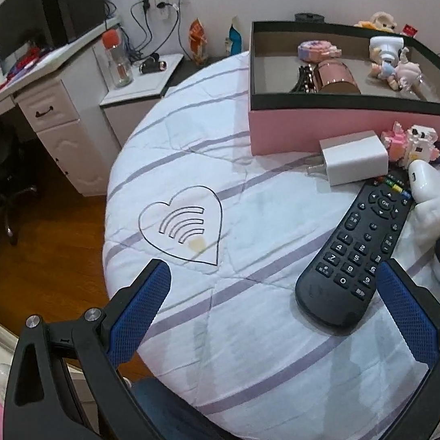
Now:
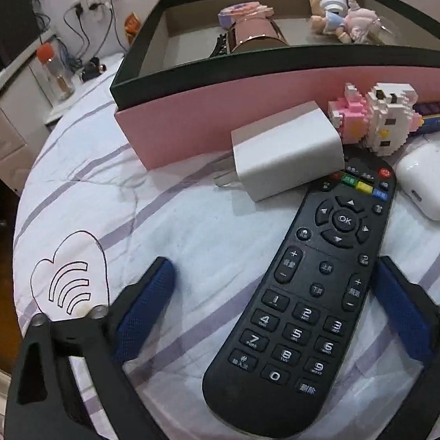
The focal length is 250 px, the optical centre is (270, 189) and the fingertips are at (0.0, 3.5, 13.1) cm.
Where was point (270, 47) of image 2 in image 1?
[350, 92]
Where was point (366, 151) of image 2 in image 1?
[400, 168]
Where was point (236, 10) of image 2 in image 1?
[313, 47]
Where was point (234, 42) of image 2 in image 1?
[321, 80]
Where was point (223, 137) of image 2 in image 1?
[312, 143]
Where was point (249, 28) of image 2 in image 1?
[332, 71]
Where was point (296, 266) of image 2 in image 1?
[357, 222]
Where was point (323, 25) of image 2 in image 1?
[379, 72]
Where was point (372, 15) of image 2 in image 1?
[416, 69]
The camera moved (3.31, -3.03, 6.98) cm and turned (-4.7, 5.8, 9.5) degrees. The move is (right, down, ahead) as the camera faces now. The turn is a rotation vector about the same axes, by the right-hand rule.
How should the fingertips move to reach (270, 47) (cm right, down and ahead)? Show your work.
In image 1: (350, 92)
Lens distortion: too large to triangulate
Estimated depth ~ 13.9 cm
Right of the camera ~ 0.0 cm
Down from the camera ~ -8.9 cm
From the fingertips = (right, down, depth) - fingertips = (0.0, -8.9, 13.9) - (0.0, 3.5, 13.1) = (0.0, -12.4, 0.8) cm
Between the fingers? no
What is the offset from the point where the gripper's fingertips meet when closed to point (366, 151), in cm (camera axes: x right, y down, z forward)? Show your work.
In image 1: (400, 168)
Lens distortion: too large to triangulate
Estimated depth ~ 13.7 cm
Right of the camera ~ 5.6 cm
Down from the camera ~ -2.2 cm
From the fingertips = (right, down, depth) - fingertips = (5.6, -2.2, 13.7) - (0.0, 3.5, 13.1) = (5.6, -5.7, 0.6) cm
Between the fingers? no
